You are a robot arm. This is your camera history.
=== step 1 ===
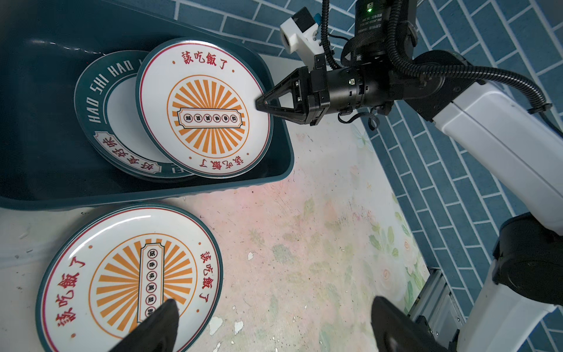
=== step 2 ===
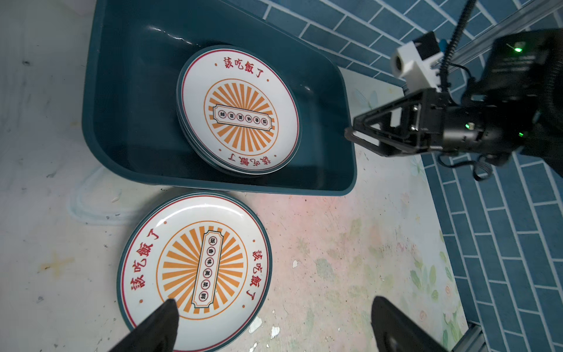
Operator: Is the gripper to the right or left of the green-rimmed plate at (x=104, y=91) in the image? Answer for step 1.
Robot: right
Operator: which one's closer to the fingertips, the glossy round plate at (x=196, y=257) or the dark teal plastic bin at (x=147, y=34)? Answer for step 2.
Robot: glossy round plate
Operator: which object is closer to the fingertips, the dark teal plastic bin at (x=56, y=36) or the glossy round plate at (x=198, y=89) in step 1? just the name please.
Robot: glossy round plate
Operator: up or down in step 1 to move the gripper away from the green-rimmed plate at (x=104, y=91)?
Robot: down
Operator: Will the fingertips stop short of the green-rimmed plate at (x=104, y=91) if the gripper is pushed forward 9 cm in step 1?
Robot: Yes
